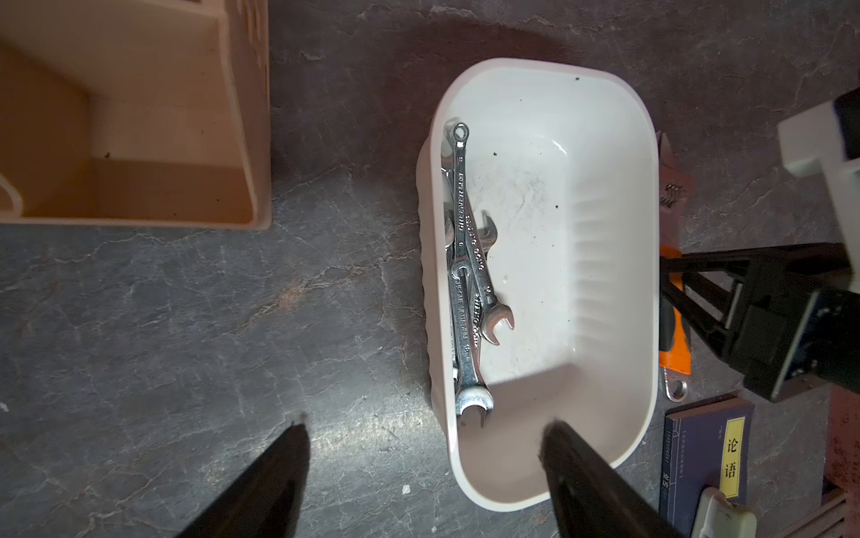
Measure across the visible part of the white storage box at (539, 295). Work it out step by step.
True span ≈ 24.5 cm
Edge pixels: (536, 61), (543, 501)
Apparent span = √((543 − 536)² + (501 − 61)²) = 440 px
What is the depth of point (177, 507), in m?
0.18
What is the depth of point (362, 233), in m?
0.21
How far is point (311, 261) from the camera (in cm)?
19.8
